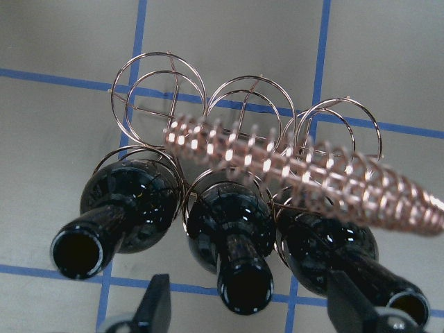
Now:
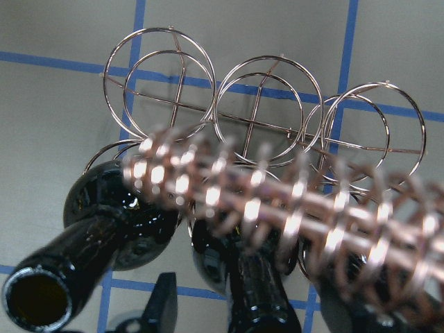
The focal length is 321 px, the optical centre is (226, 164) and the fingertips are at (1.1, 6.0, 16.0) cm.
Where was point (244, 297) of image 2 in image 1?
[229, 255]
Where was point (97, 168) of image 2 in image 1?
[105, 169]
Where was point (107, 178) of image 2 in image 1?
[115, 175]
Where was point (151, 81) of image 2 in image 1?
[148, 97]
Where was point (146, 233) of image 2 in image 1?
[150, 220]
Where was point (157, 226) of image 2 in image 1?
[158, 215]
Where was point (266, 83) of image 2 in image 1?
[249, 99]
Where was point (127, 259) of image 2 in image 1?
[132, 242]
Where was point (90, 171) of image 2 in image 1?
[100, 171]
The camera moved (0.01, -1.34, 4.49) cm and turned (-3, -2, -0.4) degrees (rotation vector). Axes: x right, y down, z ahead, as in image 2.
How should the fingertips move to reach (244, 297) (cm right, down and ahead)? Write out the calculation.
Match in image 1: (229, 255)
Lens distortion: small
Corrected for the turn = (229, 255) rotated by (3, 2, 0.4) degrees = (240, 237)
Parallax in y = 237 - 297 = -60 px
Pixels from centre = 237 - 164 = 73 px
Depth = (focal length × move down - pixels from centre × move ahead) / parallax = (321 × (-1.34) - 73 × 4.49) / (-60) = (-430.14 - 327.77) / (-60) = -757.91 / (-60) = 12.6 cm
Right of the camera = (x - centre x) × depth / focal length = (244 - 226) × 12.6 / 321 = 0.7 cm
Down from the camera = (y - centre y) × depth / focal length = (297 - 164) × 12.6 / 321 = 5.2 cm
From the fingertips = (right, down, depth) - fingertips = (0.7, 5.2, 12.6) - (1.1, 6.0, 16.0) = (-0.4, -0.8, -3.4) cm
Between the fingers? maybe
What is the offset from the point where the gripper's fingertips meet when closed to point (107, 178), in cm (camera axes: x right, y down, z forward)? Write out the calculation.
Match in image 1: (115, 175)
Lens distortion: small
Corrected for the turn = (115, 175) rotated by (3, 2, 0.4) degrees = (127, 157)
Parallax in y = 157 - 178 = -21 px
Pixels from centre = 157 - 164 = -7 px
Depth = (focal length × move down - pixels from centre × move ahead) / parallax = (321 × (-1.34) - (-7) × 4.49) / (-21) = (-430.14 - (-31.43)) / (-21) = -398.71 / (-21) = 19.0 cm
Right of the camera = (x - centre x) × depth / focal length = (107 - 226) × 19.0 / 321 = -7.0 cm
Down from the camera = (y - centre y) × depth / focal length = (178 - 164) × 19.0 / 321 = 0.8 cm
From the fingertips = (right, down, depth) - fingertips = (-7.0, 0.8, 19.0) - (1.1, 6.0, 16.0) = (-8.1, -5.2, 3.0) cm
Between the fingers? no
